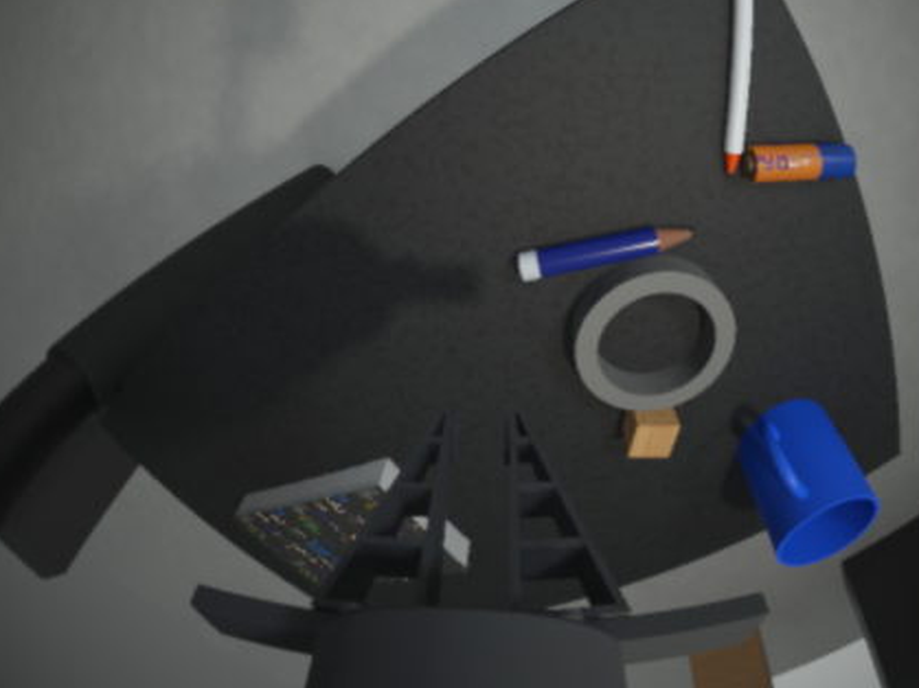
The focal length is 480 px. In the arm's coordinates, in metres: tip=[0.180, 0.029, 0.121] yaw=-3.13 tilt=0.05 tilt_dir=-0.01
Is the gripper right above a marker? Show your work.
Marker: at (599, 250)
Going straight down, the gripper lands at: (506, 231)
Gap right in the picture ≈ 0.053 m
Gap up in the picture ≈ -0.006 m
Picture right, in the arm's axes = (cos(yaw), sin(yaw)) = (cos(-3.13), sin(-3.13)) = (-1.000, -0.012)
Picture up, in the arm's axes = (-sin(yaw), cos(yaw)) = (0.012, -1.000)
Move = gap right · picture right + gap up · picture up = 0.053 · (-1.000, -0.012) + (-0.006) · (0.012, -1.000) = (-0.053, 0.005) m
Target = tip + move = (0.180, 0.029) + (-0.053, 0.005) = (0.127, 0.034) m
Length of the move = √((-0.053)² + 0.005²) = 0.053 m
Lined up (within 0.02 m)? 0.053 ≥ 0.02, so no
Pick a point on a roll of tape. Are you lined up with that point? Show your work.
Roll of tape: at (672, 377)
Going straight down, the gripper lands at: (506, 231)
Gap right in the picture ≈ 0.110 m
Gap up in the picture ≈ -0.098 m
Picture right, in the arm's axes = (cos(yaw), sin(yaw)) = (cos(-3.13), sin(-3.13)) = (-1.000, -0.012)
Picture up, in the arm's axes = (-sin(yaw), cos(yaw)) = (0.012, -1.000)
Move = gap right · picture right + gap up · picture up = 0.110 · (-1.000, -0.012) + (-0.098) · (0.012, -1.000) = (-0.111, 0.097) m
Target = tip + move = (0.180, 0.029) + (-0.111, 0.097) = (0.069, 0.126) m
Length of the move = √((-0.111)² + 0.097²) = 0.147 m
Lined up (within 0.02 m)? 0.147 ≥ 0.02, so no
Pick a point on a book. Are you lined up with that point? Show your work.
Book: at (332, 520)
Going straight down, the gripper lands at: (506, 231)
Gap right in the picture ≈ -0.157 m
Gap up in the picture ≈ -0.248 m
Picture right, in the arm's axes = (cos(yaw), sin(yaw)) = (cos(-3.13), sin(-3.13)) = (-1.000, -0.012)
Picture up, in the arm's axes = (-sin(yaw), cos(yaw)) = (0.012, -1.000)
Move = gap right · picture right + gap up · picture up = -0.157 · (-1.000, -0.012) + (-0.248) · (0.012, -1.000) = (0.154, 0.250) m
Target = tip + move = (0.180, 0.029) + (0.154, 0.250) = (0.334, 0.279) m
Length of the move = √(0.154² + 0.250²) = 0.294 m
Lined up (within 0.02 m)? 0.294 ≥ 0.02, so no
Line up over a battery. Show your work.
Battery: at (799, 163)
Going straight down, the gripper lands at: (506, 231)
Gap right in the picture ≈ 0.166 m
Gap up in the picture ≈ 0.051 m
Picture right, in the arm's axes = (cos(yaw), sin(yaw)) = (cos(-3.13), sin(-3.13)) = (-1.000, -0.012)
Picture up, in the arm's axes = (-sin(yaw), cos(yaw)) = (0.012, -1.000)
Move = gap right · picture right + gap up · picture up = 0.166 · (-1.000, -0.012) + 0.051 · (0.012, -1.000) = (-0.165, -0.053) m
Target = tip + move = (0.180, 0.029) + (-0.165, -0.053) = (0.015, -0.024) m
Length of the move = √((-0.165)² + (-0.053)²) = 0.173 m
Lined up before the move (within 0.02 m)? 0.173 ≥ 0.02, so no
